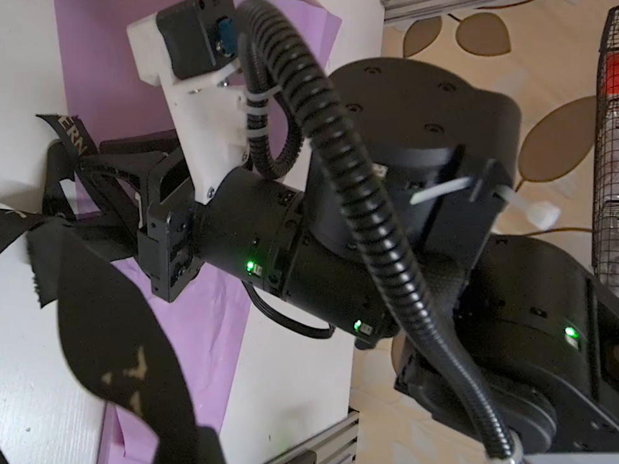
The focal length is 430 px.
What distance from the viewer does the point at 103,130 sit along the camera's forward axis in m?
0.280

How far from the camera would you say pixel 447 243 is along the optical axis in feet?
0.602

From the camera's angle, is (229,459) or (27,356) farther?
(229,459)

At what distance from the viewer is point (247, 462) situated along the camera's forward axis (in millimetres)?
499

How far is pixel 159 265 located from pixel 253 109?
9.7 centimetres

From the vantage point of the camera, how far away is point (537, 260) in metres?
0.228

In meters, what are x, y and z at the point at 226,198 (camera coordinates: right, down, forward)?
(-0.044, -0.016, 0.219)

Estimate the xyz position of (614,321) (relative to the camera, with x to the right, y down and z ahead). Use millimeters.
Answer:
(127, 35, 236)

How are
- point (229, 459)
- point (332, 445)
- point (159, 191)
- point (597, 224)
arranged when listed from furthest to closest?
point (332, 445), point (597, 224), point (229, 459), point (159, 191)

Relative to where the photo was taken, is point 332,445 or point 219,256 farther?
point 332,445

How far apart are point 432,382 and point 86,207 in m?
0.216

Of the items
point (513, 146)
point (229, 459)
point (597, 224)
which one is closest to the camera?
point (513, 146)

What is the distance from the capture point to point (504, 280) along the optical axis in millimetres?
219

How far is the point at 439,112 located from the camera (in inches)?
6.65

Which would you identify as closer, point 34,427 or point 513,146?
point 513,146

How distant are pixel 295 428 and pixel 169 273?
17.74 inches

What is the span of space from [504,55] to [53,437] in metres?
0.876

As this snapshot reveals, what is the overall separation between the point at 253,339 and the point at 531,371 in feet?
1.128

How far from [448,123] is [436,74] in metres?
0.029

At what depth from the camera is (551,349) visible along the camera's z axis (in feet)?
0.651

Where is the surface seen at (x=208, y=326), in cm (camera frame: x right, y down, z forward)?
(-9.9, 8.6, 41.1)

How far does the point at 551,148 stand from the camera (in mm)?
812

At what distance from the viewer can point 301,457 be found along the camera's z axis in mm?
622
